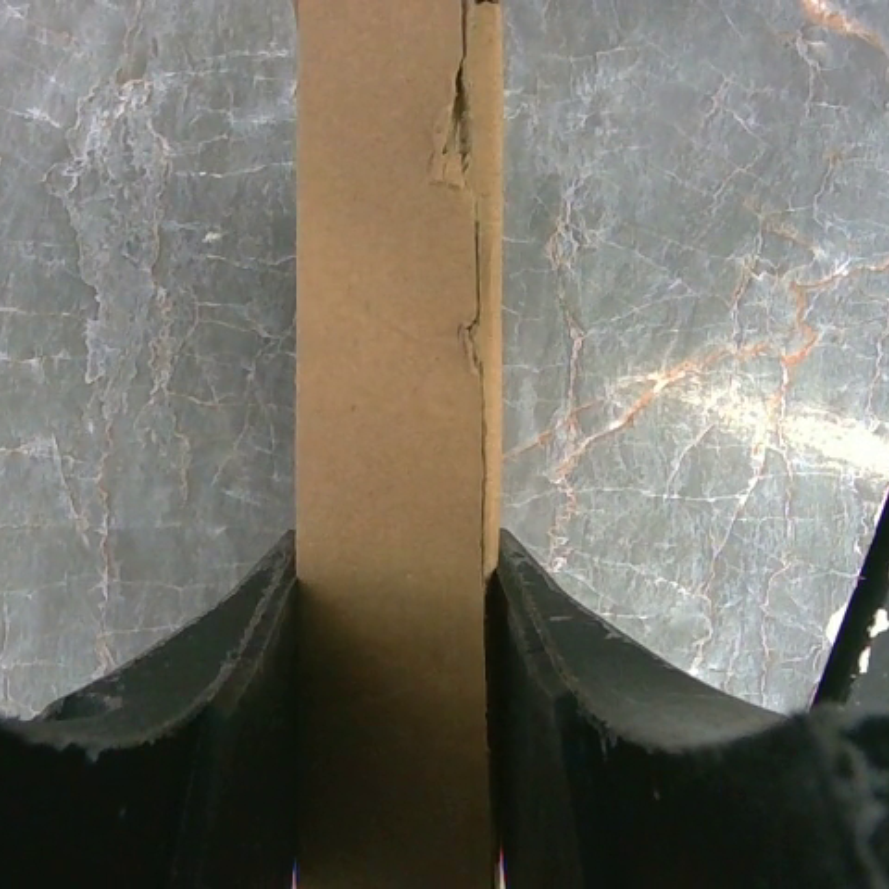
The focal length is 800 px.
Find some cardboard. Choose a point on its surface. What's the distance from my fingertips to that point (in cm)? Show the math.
Where the fingertips would meet: pixel (398, 547), depth ≈ 14.9 cm
Cardboard: pixel (399, 60), depth ≈ 11.2 cm
Forward = object depth − fingertip depth = 11.2 − 14.9 = -3.7 cm
Right of the fingertips ≈ 0.1 cm
Down from the fingertips ≈ -7.3 cm
Total distance = √(forward² + right² + down²) = √((-3.7)² + 0.1² + (-7.3)²) = 8.2 cm
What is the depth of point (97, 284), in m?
0.252
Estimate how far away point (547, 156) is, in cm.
24.8
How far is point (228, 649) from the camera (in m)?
0.090
